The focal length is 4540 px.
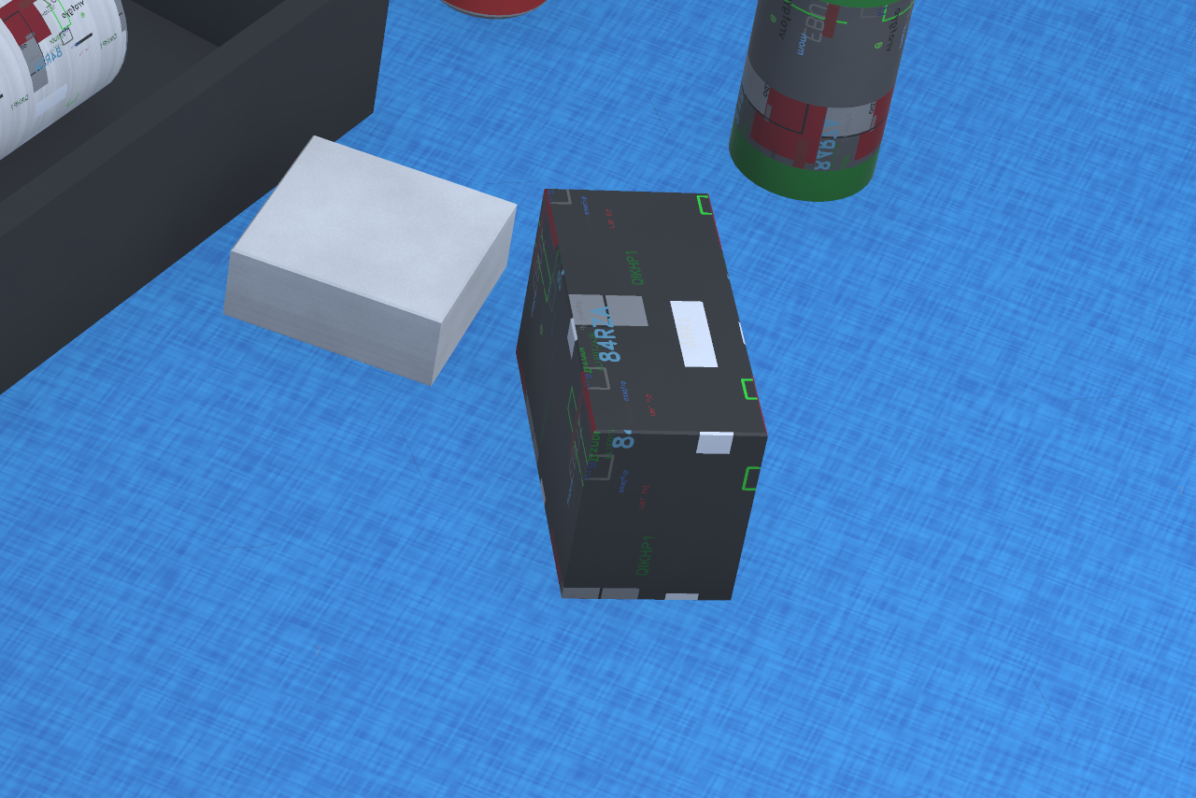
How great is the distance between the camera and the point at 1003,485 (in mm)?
1624

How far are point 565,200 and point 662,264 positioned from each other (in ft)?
0.148

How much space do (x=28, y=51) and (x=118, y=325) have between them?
10.5cm

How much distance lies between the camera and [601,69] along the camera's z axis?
1779 mm

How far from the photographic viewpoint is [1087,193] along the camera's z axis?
1764 mm

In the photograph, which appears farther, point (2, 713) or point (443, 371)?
point (443, 371)

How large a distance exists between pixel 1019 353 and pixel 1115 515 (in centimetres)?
9.0

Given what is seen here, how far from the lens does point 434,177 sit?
1.661 m

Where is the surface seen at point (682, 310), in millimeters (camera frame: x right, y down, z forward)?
(29, -30, 1550)

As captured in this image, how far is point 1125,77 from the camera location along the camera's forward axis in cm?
182.8

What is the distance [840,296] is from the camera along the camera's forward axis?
5.554ft

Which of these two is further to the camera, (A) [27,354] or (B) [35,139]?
(B) [35,139]

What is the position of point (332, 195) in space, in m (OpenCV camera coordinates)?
(-0.096, -0.074, 1.644)

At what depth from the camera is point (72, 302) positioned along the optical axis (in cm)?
159.7

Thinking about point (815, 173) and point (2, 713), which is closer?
point (2, 713)

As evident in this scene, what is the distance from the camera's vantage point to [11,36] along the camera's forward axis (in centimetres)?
162.8

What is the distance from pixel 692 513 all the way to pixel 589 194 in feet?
0.434
